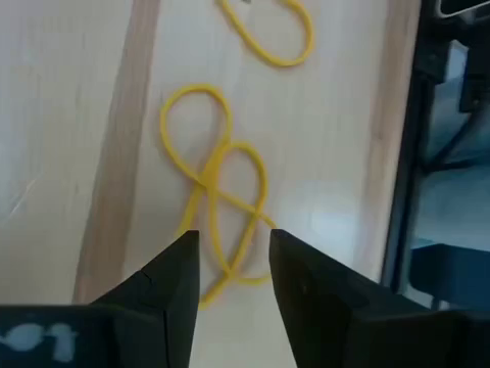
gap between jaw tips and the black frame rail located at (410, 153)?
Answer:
Around 121mm
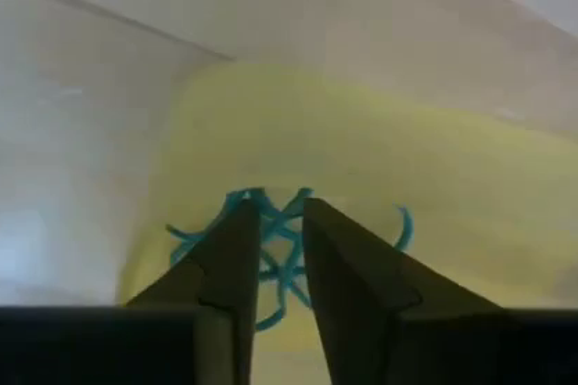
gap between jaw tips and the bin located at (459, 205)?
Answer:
Around 80mm
